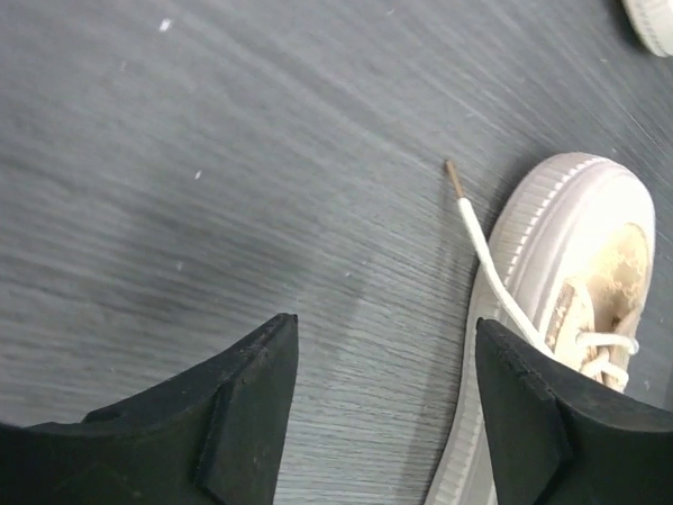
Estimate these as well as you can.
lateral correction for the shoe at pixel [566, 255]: right
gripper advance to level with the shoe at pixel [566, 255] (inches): 2.3
